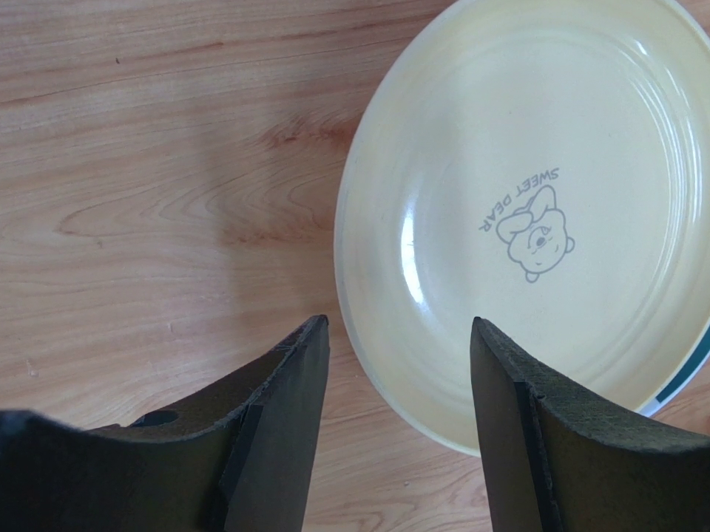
- In this picture, how far from the camera is the surface at (457,247)? Tell me briefly.
- I'd say 20.6 centimetres.
- Report the depth value at the surface at (56,91). Tell me briefly.
- 18.5 centimetres.
- I'm trying to figure out if the surface at (255,480) or the top plate at (543,210) is closer to the camera. Which? Tell me briefly.
- the surface at (255,480)
- Could you check if the surface at (306,485) is closer to the camera than 20 centimetres? Return a boolean.
- true
- Work out how far the surface at (230,427) is from the camera's viewpoint. Tell me briefly.
- Roughly 6.9 centimetres from the viewpoint.
- Estimate, in the real 3D scene, the distance from the surface at (230,427) to the top plate at (543,210). Tell me briefly.
- Estimated: 18.2 centimetres.
- Can you see whether the surface at (295,406) or the surface at (477,488) is farther from the camera? Tell me briefly.
- the surface at (477,488)
- Straight-line distance, the surface at (255,480) to the surface at (477,488)? Tell me briefly.
- Somewhere around 20.7 centimetres.
